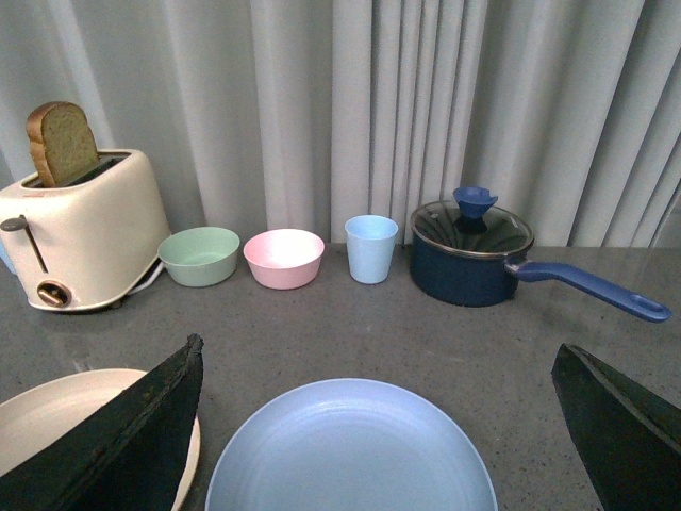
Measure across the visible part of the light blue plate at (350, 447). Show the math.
True span ≈ 21.0 cm
Edges: (227, 444), (472, 444)
Span in the image = 472 - 227 = 245 px
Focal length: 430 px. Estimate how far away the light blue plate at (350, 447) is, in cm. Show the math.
Depth = focal length * true span / span in the image = 430 * 21.0 / 245 = 36.9 cm
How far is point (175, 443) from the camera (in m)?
0.085
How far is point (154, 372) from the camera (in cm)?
8.5
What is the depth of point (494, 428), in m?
0.411
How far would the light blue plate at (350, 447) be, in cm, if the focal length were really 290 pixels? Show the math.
Depth = focal length * true span / span in the image = 290 * 21.0 / 245 = 24.9 cm
